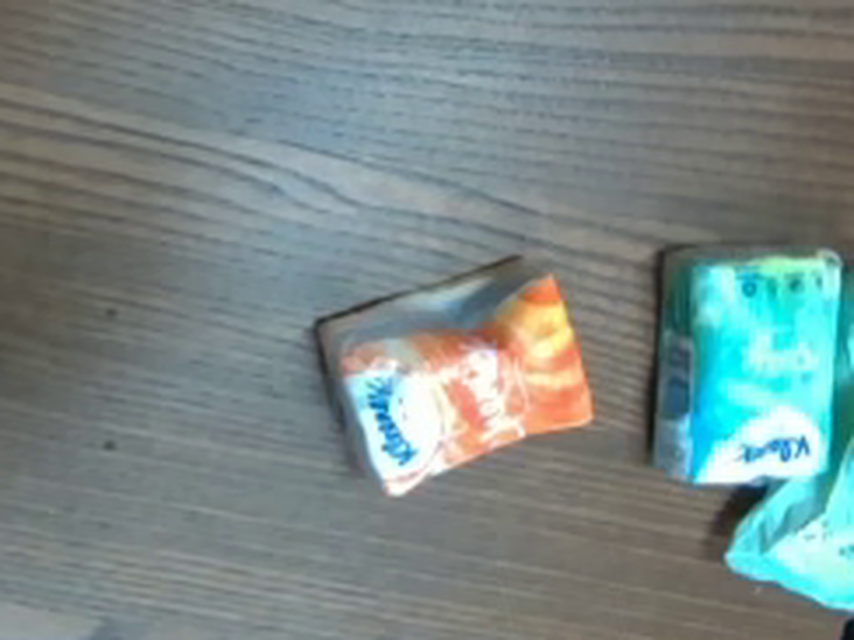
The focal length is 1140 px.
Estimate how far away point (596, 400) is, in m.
0.385
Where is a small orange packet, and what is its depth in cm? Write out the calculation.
Position in the image: (456, 361)
Edges: (342, 414), (574, 336)
Apparent size = sqrt((574 - 342)^2 + (414 - 336)^2) = 245 px
Physical size: about 7.5 cm
Depth = focal length * physical size / apparent size = 1140 * 7.5 / 245 = 34.9 cm
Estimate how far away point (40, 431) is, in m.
0.358
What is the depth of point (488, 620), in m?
0.389
